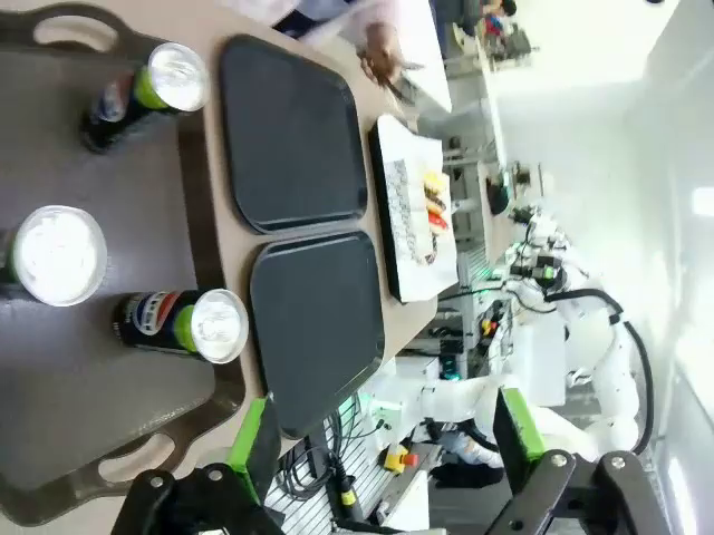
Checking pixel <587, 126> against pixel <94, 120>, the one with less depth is pixel <94, 120>.
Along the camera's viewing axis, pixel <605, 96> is 12 feet out.
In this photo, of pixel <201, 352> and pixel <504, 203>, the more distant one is pixel <504, 203>.
